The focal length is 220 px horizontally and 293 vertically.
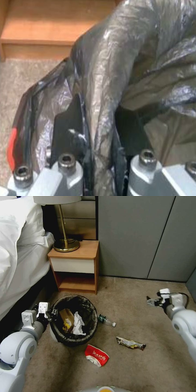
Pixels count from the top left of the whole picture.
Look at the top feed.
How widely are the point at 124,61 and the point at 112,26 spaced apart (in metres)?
0.021

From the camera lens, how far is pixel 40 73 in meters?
0.655

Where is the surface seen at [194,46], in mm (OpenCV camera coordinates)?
(83, -33, 205)

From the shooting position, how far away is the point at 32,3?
28.39 inches

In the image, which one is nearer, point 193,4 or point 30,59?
point 193,4

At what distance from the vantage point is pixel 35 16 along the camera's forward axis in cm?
68.7

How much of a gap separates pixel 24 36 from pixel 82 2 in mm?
233

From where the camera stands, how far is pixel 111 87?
0.122 meters

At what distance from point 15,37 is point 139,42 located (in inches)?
22.15

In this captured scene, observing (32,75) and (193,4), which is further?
(32,75)

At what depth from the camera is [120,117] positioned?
124 mm

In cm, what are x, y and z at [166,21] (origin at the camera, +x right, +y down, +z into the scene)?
(5.0, -4.2, 17.0)

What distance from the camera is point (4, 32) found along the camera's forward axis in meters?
0.630

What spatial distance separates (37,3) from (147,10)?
2.118 ft

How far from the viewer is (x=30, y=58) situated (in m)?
0.676

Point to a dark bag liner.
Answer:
(179,65)

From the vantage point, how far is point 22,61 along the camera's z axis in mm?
670
